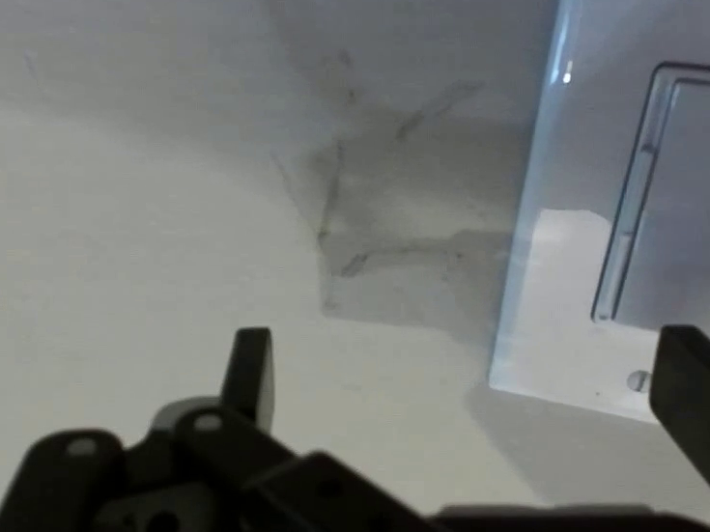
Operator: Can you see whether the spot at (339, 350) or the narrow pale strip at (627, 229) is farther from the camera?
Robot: The spot at (339, 350)
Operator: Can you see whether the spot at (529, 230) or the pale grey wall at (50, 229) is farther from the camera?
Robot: The pale grey wall at (50, 229)
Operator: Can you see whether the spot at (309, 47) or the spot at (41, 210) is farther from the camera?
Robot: The spot at (41, 210)
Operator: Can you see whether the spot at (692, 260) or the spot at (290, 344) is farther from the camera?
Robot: The spot at (290, 344)
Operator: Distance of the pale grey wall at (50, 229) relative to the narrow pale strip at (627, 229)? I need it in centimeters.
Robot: 17.3 centimetres
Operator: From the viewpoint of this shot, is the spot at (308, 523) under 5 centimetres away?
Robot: No
